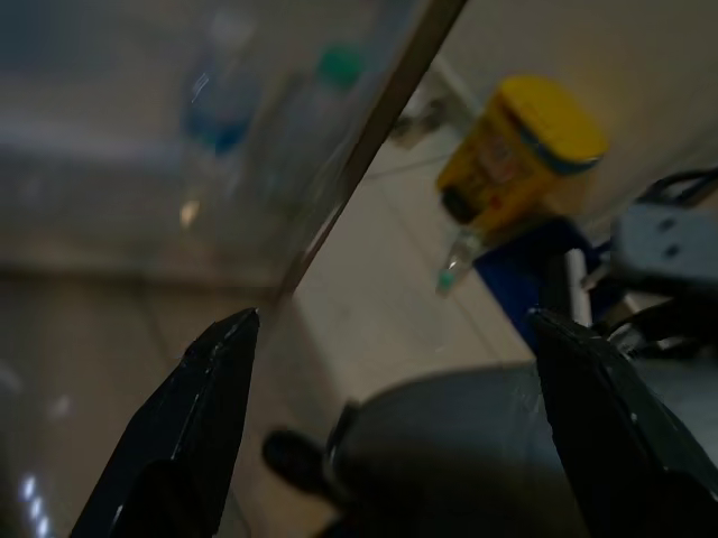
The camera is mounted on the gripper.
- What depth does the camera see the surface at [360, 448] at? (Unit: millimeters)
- 354 millimeters.
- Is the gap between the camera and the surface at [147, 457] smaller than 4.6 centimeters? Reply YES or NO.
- NO.
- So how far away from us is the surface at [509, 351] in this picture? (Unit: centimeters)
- 95.1 centimeters.
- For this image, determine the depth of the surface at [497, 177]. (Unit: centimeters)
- 95.4 centimeters.
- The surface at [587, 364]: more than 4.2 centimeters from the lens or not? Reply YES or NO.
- YES.
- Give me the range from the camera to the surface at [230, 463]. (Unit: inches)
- 3.5 inches.
